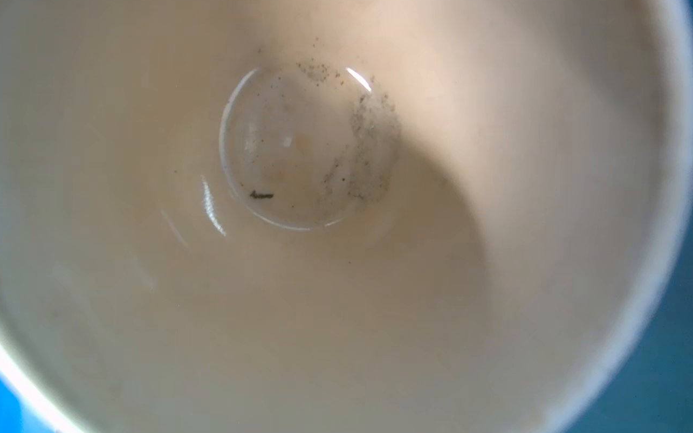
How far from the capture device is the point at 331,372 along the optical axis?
6.9cm

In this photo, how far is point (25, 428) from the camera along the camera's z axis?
18.2 centimetres

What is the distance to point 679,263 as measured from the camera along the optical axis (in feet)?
0.602

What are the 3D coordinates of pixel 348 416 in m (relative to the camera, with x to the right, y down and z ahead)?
(0.000, 0.030, 0.062)

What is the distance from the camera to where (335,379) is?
0.068 meters

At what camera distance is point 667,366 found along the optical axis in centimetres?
19.1

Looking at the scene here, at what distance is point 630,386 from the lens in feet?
0.629

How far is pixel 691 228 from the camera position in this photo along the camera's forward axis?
0.181 metres

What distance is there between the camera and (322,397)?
0.213ft

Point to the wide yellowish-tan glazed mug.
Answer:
(171, 328)

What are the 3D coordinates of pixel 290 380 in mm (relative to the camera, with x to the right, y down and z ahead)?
(-10, 27, 67)
